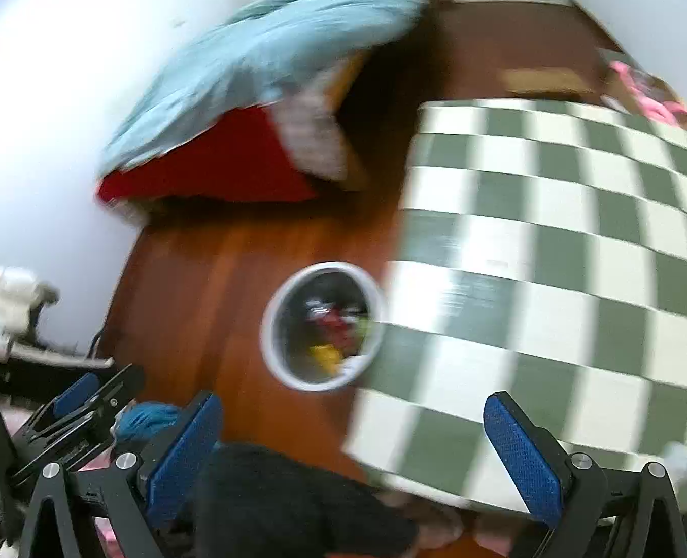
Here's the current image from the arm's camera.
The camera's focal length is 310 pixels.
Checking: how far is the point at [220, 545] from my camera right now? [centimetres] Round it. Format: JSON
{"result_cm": 24}
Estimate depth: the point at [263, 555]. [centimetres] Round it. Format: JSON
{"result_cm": 25}
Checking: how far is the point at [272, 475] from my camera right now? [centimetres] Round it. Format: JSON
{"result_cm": 35}
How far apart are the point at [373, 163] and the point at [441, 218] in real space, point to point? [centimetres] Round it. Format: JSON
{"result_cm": 79}
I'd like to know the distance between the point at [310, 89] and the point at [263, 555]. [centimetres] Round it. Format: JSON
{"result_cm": 89}
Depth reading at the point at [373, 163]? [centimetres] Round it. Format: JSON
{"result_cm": 108}
